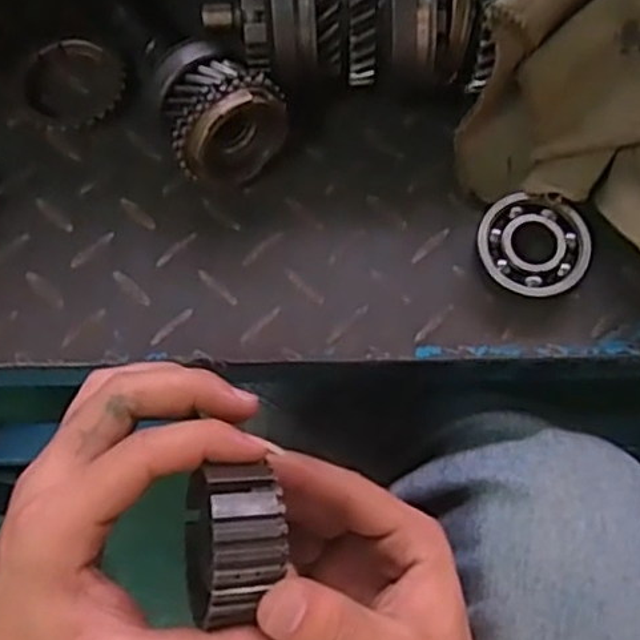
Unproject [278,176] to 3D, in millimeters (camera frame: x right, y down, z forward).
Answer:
(-20, -71, 389)

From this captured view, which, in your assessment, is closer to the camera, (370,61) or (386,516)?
(386,516)

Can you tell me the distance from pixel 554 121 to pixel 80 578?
0.901 feet

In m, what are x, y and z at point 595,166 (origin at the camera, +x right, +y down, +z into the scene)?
(0.129, -0.072, 0.363)

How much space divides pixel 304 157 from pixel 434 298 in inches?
3.81

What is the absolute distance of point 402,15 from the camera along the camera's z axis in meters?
0.335

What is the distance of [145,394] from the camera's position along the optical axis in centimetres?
29.1

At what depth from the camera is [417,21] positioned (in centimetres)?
33.7

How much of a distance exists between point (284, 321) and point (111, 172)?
117 mm

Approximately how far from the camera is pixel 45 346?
1.195 feet

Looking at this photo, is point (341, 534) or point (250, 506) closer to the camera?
point (250, 506)

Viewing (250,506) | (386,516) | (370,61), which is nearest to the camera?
(250,506)

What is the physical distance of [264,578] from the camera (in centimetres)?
26.6

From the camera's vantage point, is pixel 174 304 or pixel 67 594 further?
pixel 174 304

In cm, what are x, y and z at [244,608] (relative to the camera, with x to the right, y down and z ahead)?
(-2.5, 9.4, 26.7)

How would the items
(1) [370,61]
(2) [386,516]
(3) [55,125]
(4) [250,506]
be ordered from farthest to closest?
(3) [55,125] > (1) [370,61] > (2) [386,516] > (4) [250,506]

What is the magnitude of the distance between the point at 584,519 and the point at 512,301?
101 millimetres

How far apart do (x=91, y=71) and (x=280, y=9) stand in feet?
0.410

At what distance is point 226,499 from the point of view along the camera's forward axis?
0.883ft

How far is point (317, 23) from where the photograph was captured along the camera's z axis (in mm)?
344

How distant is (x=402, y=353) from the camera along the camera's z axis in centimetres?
36.0

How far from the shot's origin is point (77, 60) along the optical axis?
1.348ft

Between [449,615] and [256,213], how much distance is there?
0.198 m
